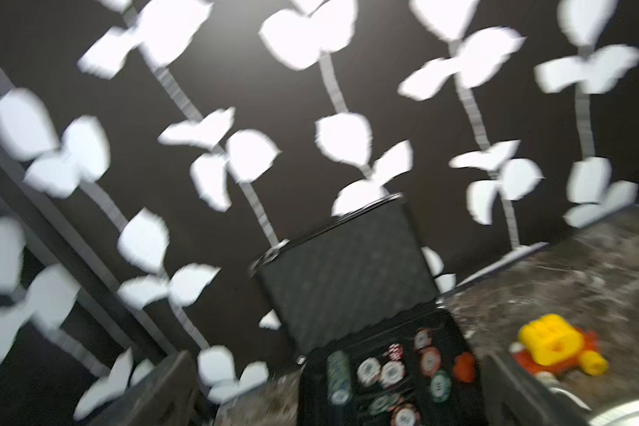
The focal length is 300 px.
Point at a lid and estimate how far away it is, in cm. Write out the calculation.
Location: (339, 280)
Endpoints: (273, 306), (419, 244)
Size in the image = √((419 − 273)² + (306 − 244)²) = 159 px
Actual size ≈ 28.9 cm
Distance = focal length × actual size / size in the image = 300 × 28.9 / 159 = 54.5 cm
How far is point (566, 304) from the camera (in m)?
0.48
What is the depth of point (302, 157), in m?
0.51
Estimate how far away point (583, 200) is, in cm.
59.6
